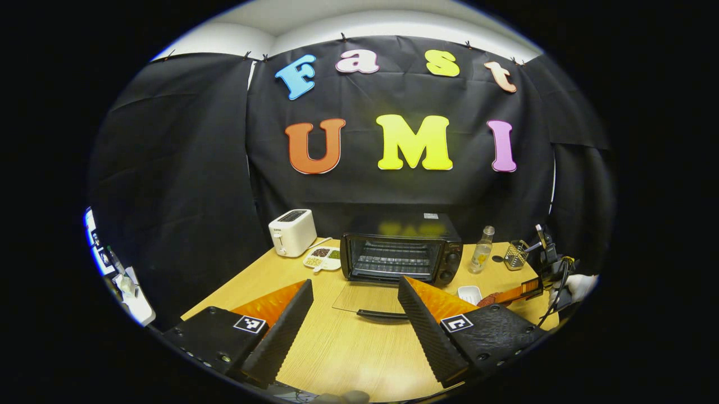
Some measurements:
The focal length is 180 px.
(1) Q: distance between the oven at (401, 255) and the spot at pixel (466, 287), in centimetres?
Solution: 25.1 centimetres
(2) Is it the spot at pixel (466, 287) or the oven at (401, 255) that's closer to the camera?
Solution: the spot at pixel (466, 287)
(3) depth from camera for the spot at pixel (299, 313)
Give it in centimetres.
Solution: 10.0 centimetres
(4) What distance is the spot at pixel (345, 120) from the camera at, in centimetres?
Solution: 74.5 centimetres
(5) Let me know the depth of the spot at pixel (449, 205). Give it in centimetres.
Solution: 73.4 centimetres
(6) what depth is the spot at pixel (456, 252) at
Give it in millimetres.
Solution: 385 millimetres
